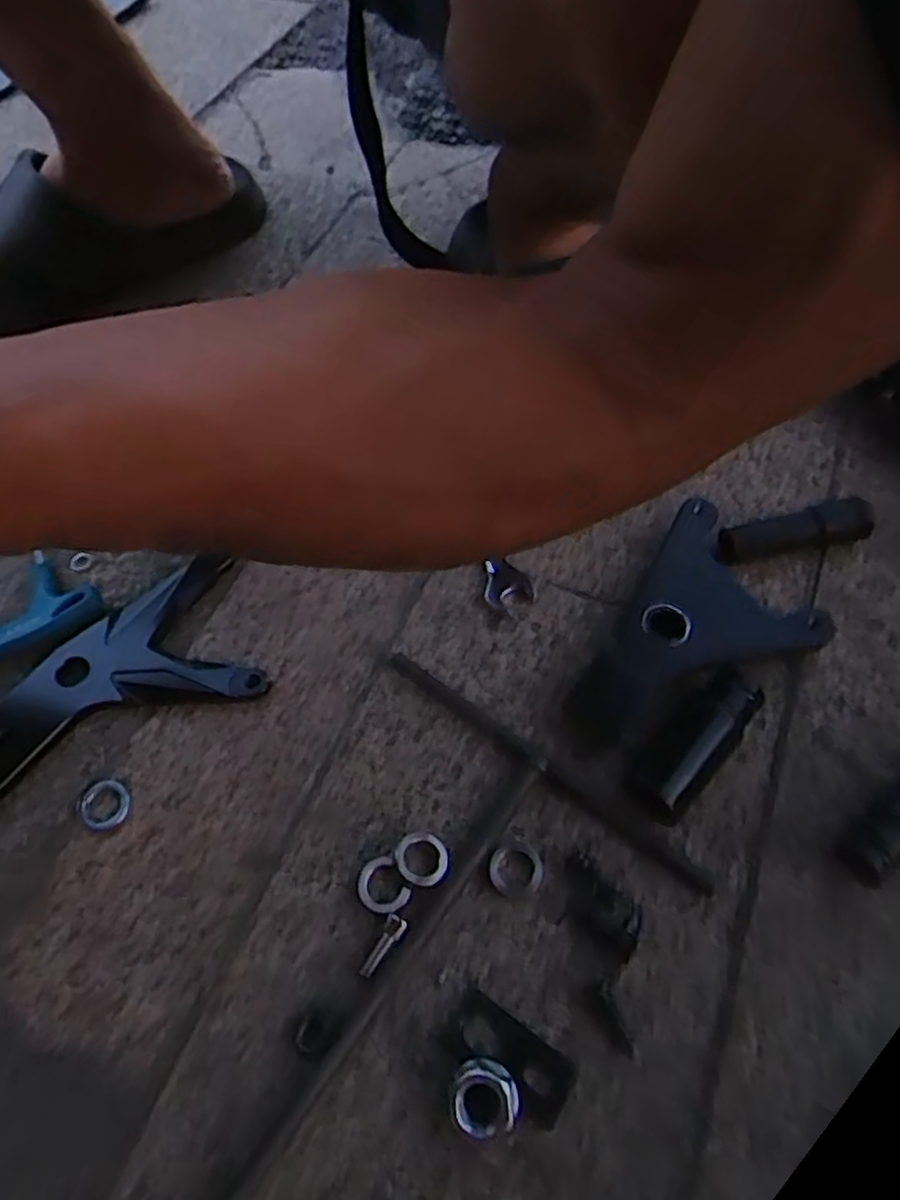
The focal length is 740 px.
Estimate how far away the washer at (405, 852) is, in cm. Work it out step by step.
Edge pixels: (421, 832), (421, 888)
Actual size ≈ 2.5 cm
Apparent size = 888 − 832 = 56 px
Distance = focal length × actual size ÷ apparent size = 740 × 2.5 ÷ 56 = 33.0 cm
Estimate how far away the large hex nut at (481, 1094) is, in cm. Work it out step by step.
Edge pixels: (484, 1056), (484, 1140)
Actual size ≈ 3.2 cm
Apparent size = 1140 − 1056 = 84 px
Distance = focal length × actual size ÷ apparent size = 740 × 3.2 ÷ 84 = 28.2 cm
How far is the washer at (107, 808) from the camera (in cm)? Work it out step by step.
Edge pixels: (77, 805), (131, 805)
Actual size ≈ 2.6 cm
Apparent size = 131 − 77 = 54 px
Distance = focal length × actual size ÷ apparent size = 740 × 2.6 ÷ 54 = 35.6 cm
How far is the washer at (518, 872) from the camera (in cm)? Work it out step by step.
Edge pixels: (515, 840), (515, 898)
Actual size ≈ 2.6 cm
Apparent size = 898 − 840 = 58 px
Distance = focal length × actual size ÷ apparent size = 740 × 2.6 ÷ 58 = 33.2 cm
